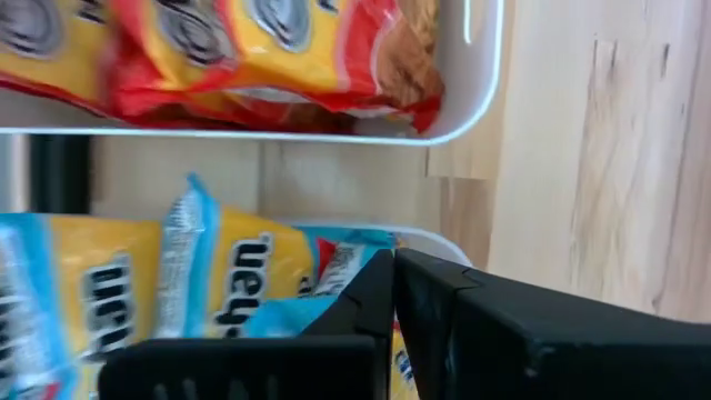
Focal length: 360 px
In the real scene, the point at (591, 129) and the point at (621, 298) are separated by 0.094 meters, point to point.
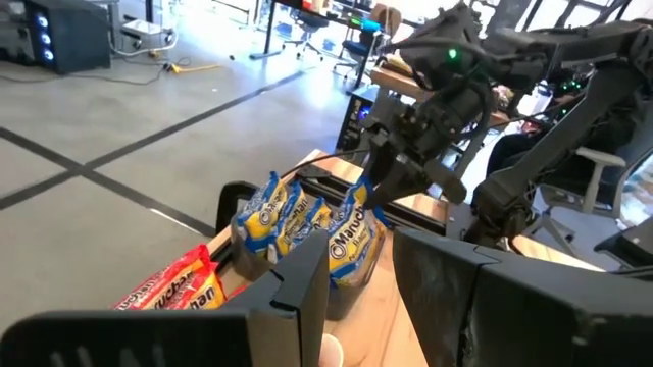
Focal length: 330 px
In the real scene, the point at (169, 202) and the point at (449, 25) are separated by 1.648 meters, point to point.
